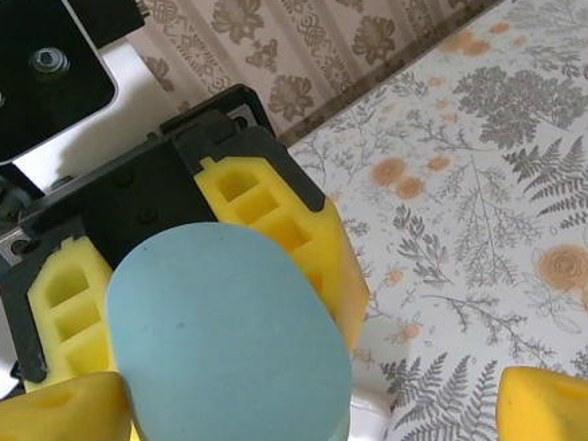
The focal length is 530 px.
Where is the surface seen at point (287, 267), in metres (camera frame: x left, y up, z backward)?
(0.001, -0.010, -0.112)

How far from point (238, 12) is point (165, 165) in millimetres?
537

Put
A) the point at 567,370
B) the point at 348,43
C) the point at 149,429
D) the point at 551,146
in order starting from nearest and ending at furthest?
the point at 149,429 → the point at 567,370 → the point at 551,146 → the point at 348,43

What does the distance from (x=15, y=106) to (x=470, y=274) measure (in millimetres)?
382

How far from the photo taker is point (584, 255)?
395 mm

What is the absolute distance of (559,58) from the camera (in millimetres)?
539

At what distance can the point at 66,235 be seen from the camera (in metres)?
0.146

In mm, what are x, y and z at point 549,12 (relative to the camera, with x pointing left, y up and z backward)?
(-300, 244, -592)

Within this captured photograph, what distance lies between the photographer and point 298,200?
0.136 meters

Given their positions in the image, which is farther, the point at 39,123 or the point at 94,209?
the point at 94,209

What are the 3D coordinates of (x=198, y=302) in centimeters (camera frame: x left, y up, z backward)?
(1.9, -1.6, -10.5)

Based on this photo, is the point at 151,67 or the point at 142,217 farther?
the point at 151,67

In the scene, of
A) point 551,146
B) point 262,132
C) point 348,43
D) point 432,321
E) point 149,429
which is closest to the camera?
point 149,429

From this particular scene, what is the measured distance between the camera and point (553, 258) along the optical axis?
0.406m

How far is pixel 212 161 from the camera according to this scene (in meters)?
0.150

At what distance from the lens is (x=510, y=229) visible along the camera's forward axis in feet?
1.449

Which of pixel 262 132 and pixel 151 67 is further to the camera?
pixel 151 67

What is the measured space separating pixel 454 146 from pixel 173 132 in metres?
0.426

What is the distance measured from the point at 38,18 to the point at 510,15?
0.638m

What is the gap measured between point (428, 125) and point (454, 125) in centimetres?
3.1

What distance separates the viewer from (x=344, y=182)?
1.928 ft

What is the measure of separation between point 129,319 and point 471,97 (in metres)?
0.542

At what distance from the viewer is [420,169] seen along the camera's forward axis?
1.774 feet
